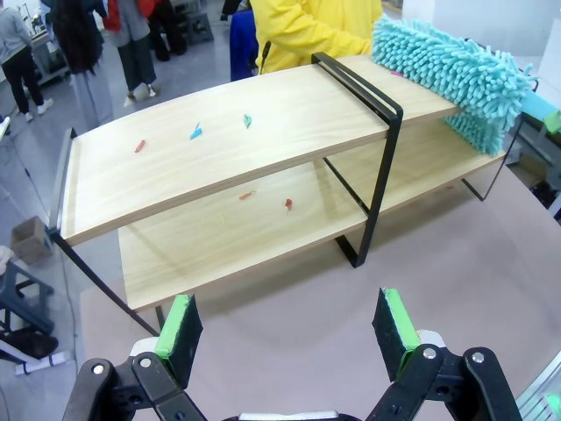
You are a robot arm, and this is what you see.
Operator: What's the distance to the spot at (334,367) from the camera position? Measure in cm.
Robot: About 50.5 centimetres
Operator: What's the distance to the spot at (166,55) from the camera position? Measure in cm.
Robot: About 317.1 centimetres
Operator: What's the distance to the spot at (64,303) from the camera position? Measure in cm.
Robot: About 154.4 centimetres
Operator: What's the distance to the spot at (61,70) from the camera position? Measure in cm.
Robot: About 313.1 centimetres
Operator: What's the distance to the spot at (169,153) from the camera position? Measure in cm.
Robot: About 35.3 centimetres
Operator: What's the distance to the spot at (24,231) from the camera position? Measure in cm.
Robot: About 157.3 centimetres
